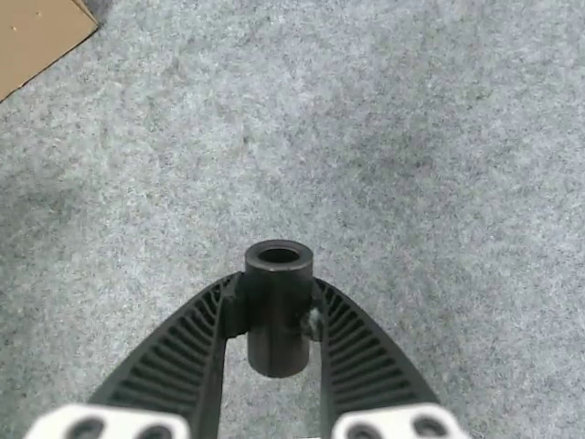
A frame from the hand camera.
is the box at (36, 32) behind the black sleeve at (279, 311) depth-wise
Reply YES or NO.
YES
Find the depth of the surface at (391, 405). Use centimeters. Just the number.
8.2
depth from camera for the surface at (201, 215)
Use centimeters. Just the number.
26.0
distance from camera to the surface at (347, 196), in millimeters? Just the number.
254
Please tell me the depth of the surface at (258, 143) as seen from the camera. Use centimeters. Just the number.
26.3
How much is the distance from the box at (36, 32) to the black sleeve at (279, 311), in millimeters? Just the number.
250
